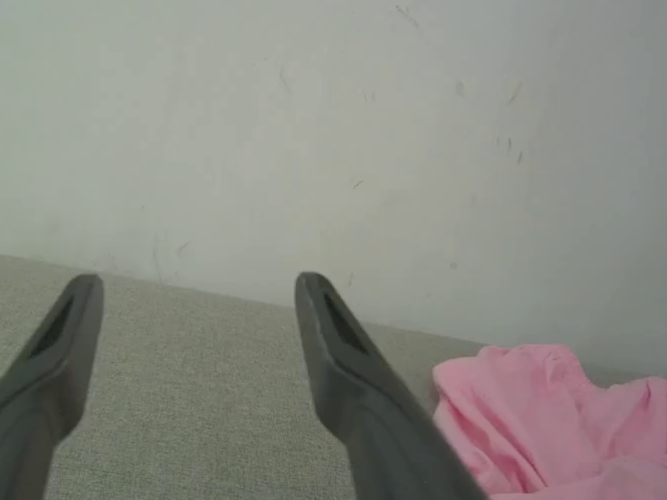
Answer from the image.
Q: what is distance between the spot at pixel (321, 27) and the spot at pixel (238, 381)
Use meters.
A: 0.390
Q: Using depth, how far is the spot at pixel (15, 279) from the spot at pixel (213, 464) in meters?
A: 0.286
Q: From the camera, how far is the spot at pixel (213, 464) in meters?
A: 0.286
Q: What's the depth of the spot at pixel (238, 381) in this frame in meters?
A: 0.364
